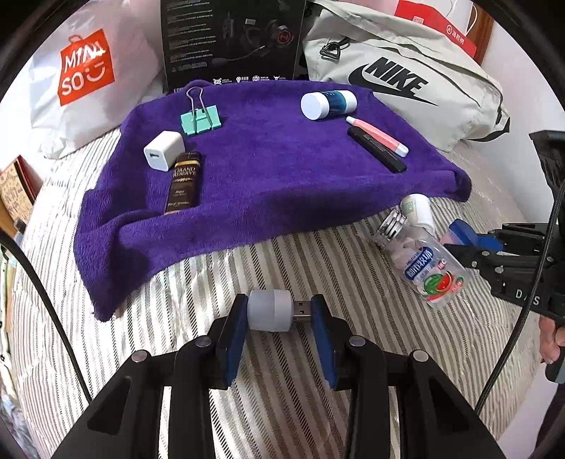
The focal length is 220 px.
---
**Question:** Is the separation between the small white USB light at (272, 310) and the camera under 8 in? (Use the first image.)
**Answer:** yes

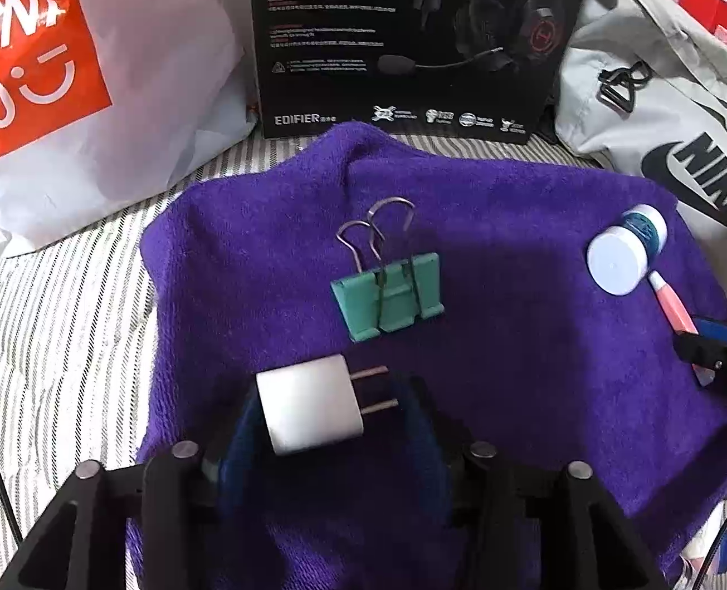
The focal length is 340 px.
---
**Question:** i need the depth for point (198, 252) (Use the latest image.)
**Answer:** 4.8 in

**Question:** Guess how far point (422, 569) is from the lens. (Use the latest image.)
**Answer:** 3.6 in

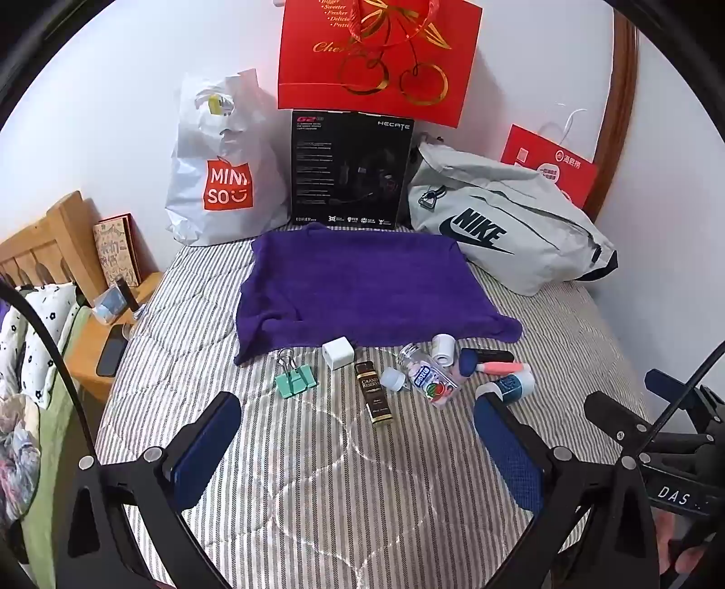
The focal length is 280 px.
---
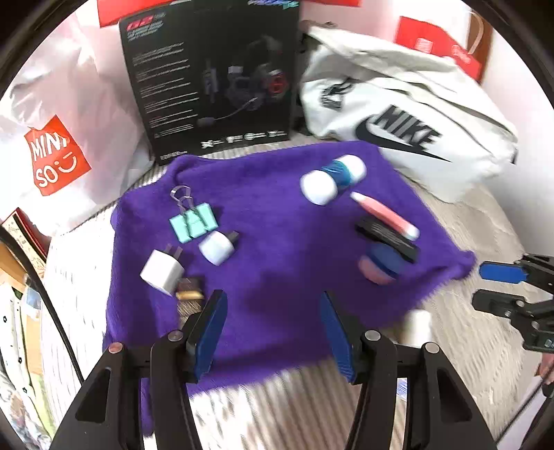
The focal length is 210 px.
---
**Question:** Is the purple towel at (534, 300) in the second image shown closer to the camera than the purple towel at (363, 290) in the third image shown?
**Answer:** yes

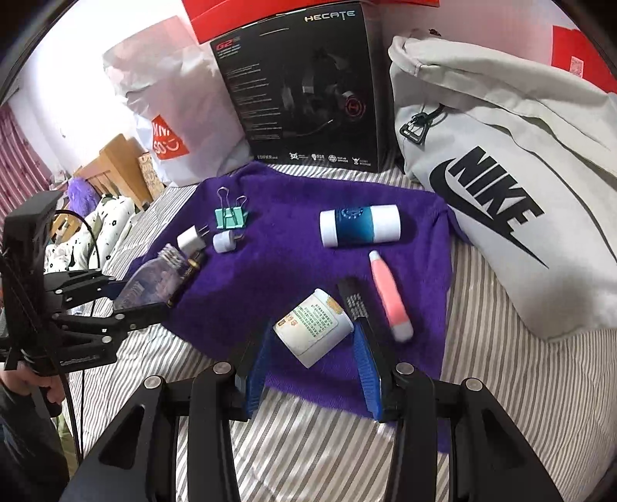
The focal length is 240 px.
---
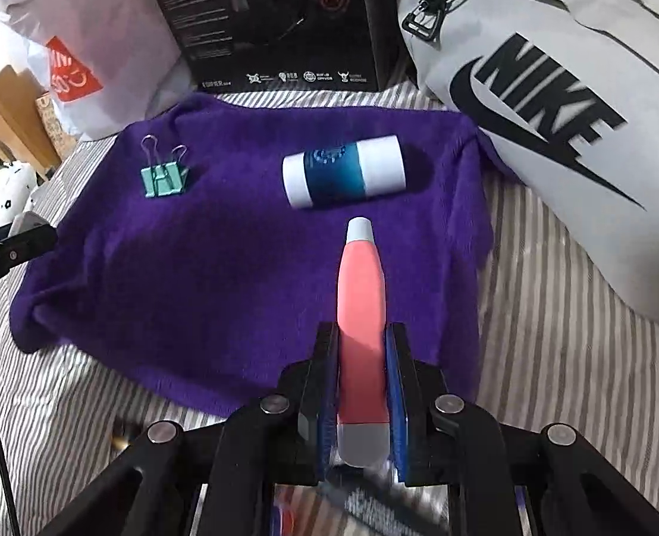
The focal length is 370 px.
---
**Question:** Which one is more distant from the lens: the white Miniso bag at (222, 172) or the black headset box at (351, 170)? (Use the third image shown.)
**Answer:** the black headset box

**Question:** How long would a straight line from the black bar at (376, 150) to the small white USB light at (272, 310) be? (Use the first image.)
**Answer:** 7.8 in

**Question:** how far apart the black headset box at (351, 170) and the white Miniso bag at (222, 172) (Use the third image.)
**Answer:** 8.8 in

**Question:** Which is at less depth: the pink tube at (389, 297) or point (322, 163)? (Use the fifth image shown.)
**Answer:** the pink tube at (389, 297)

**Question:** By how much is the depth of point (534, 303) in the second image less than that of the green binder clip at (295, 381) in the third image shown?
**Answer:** 5.5 in

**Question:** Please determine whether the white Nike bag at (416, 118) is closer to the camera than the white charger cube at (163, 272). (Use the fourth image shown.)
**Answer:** no

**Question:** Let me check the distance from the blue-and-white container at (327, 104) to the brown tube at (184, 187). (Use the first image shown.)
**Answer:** 7.3 in

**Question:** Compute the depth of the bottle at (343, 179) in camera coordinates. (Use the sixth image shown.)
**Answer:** 8.6 in

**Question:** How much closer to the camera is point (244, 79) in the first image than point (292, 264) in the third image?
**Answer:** 6.4 in

